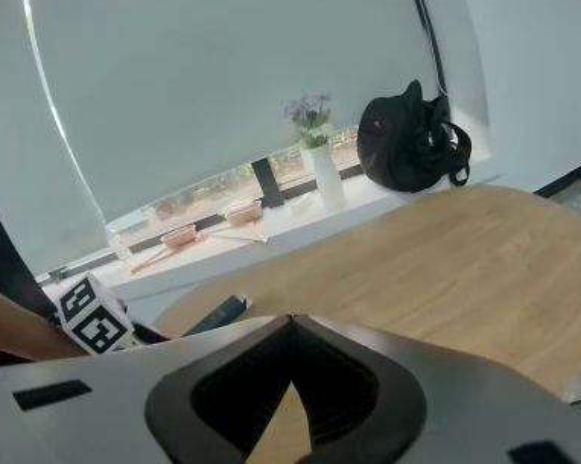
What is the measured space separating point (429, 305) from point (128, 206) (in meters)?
1.19

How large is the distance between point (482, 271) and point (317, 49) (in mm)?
888

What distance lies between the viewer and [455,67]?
0.67m

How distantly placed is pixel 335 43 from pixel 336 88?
183 mm

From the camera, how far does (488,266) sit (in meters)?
0.31

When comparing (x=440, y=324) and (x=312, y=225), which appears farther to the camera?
(x=312, y=225)

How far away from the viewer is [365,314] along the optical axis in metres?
0.35

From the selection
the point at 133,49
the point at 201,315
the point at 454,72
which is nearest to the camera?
the point at 201,315

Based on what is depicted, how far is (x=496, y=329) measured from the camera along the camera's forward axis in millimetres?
233

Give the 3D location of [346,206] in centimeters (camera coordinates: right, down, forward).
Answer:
(20.2, -9.2, 81.5)

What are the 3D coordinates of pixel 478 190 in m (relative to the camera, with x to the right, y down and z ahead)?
(0.483, -0.093, 0.483)

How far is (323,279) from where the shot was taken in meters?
0.45

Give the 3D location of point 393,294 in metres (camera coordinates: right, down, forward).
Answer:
(0.168, 0.106, 0.359)

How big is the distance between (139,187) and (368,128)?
1.01 metres

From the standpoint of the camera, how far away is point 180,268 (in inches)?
34.24

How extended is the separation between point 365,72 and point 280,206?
0.68m

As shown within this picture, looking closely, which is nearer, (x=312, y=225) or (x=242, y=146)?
(x=312, y=225)

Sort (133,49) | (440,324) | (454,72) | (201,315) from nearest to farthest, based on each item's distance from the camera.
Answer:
(440,324), (201,315), (133,49), (454,72)

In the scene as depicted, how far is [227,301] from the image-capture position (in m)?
0.41

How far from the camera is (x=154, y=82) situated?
2.339ft

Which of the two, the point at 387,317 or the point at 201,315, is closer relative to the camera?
the point at 387,317

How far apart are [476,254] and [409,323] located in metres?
0.18

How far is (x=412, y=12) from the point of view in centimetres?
63.2
